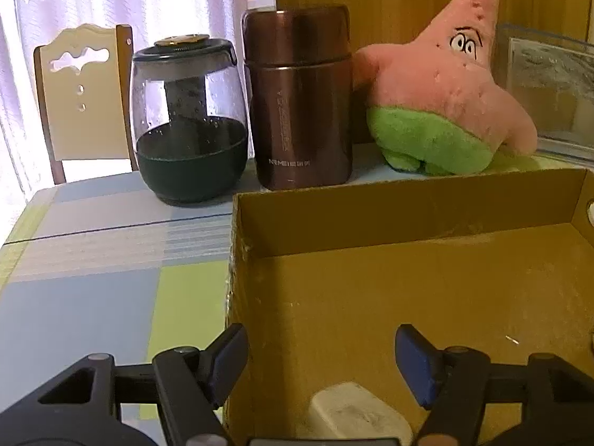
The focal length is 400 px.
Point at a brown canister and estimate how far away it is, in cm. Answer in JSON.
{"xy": [297, 50], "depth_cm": 34.4}
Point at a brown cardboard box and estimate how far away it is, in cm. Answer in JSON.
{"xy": [499, 265], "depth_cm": 31.4}
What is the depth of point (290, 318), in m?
0.274
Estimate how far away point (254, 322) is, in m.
0.263
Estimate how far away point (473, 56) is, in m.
0.397
